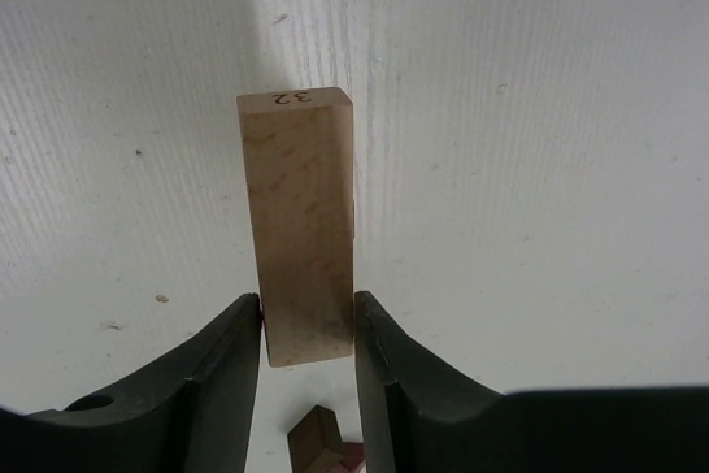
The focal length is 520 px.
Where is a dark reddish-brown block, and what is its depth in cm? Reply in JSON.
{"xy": [314, 442], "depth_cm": 27.6}
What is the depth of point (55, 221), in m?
0.204
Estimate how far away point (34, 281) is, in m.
0.216
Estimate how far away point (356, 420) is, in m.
0.303
